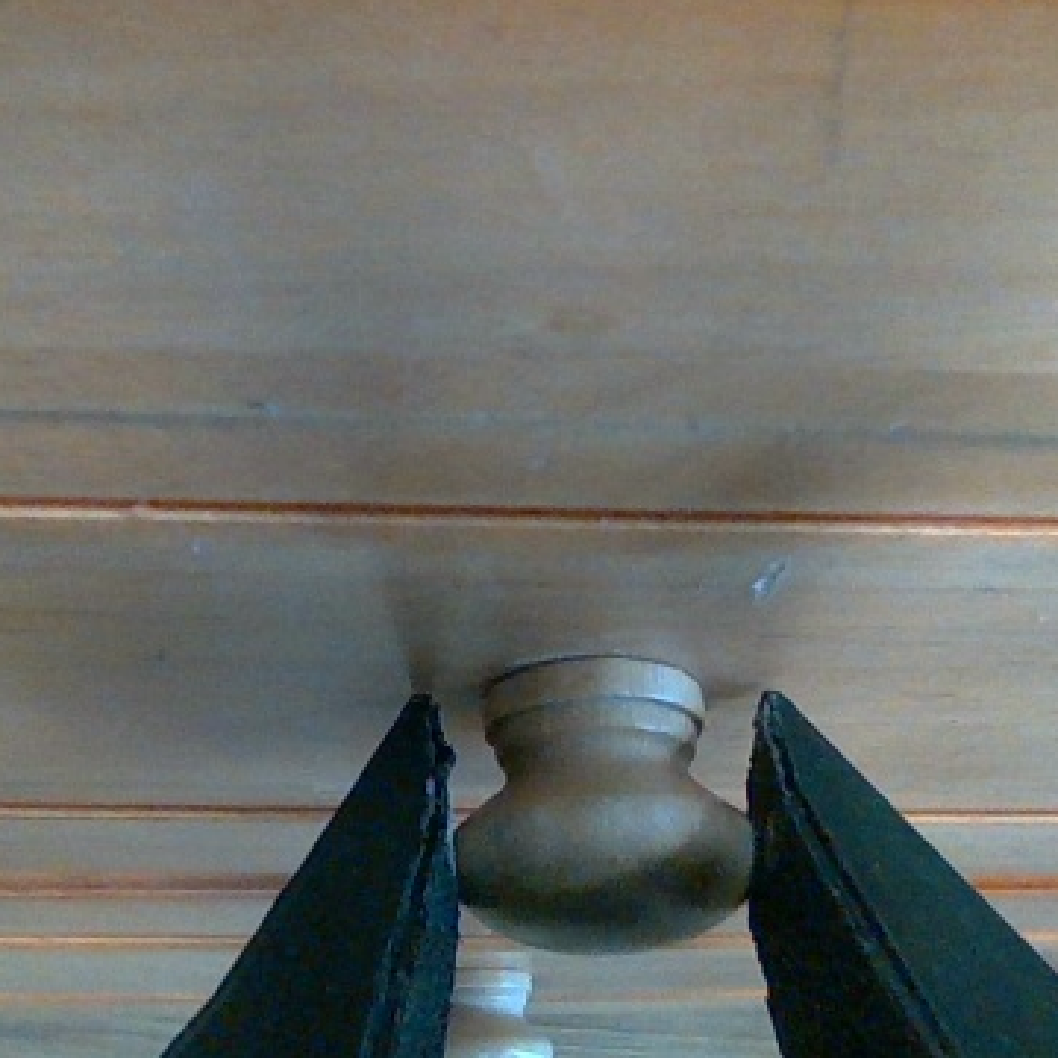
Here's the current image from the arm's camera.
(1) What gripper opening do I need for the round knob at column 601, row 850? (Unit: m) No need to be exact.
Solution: To grasp the round knob at column 601, row 850, the gripper must open about 0.02 m.
